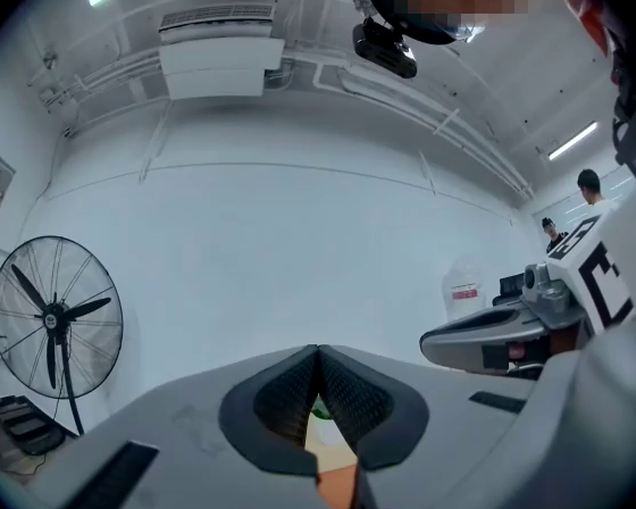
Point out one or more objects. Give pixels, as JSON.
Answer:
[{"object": "container", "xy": [335, 491]}, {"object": "pedestal fan", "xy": [55, 316]}, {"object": "air conditioner", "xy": [220, 50]}]

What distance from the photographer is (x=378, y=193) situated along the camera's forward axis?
4.258ft

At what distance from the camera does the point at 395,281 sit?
108.1cm

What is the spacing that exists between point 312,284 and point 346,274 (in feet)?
0.715

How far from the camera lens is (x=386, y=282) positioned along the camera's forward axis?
105.9 cm

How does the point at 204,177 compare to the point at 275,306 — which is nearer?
the point at 275,306

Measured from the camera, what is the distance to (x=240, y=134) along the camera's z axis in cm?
115.9

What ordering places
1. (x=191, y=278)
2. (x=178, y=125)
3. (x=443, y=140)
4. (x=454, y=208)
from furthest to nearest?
(x=443, y=140)
(x=454, y=208)
(x=178, y=125)
(x=191, y=278)

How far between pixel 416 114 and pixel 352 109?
0.777m

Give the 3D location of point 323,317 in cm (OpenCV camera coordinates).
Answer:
(2.8, 34.0, 88.9)

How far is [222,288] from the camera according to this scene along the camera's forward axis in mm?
802

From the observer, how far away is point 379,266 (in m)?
1.084

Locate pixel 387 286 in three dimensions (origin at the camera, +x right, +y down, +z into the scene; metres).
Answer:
(0.450, 0.206, 1.051)

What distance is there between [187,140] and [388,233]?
1.727 meters

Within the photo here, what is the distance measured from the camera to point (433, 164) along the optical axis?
1765 mm

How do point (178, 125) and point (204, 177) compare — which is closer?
point (204, 177)

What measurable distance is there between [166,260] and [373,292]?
1.213m

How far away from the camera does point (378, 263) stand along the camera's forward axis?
1088 millimetres
